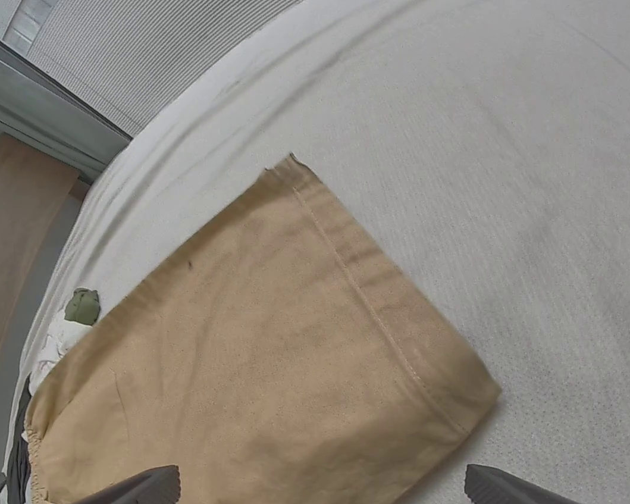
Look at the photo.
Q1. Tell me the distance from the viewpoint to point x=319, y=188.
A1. Point x=319, y=188 sits about 23.1 centimeters away.

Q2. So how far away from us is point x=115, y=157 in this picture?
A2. It's roughly 113.4 centimeters from the lens.

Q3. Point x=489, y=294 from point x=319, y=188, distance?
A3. ~14.5 centimeters

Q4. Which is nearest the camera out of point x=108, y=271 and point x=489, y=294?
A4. Point x=489, y=294 is in front.

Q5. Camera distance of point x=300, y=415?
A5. 12.5 centimeters or so.

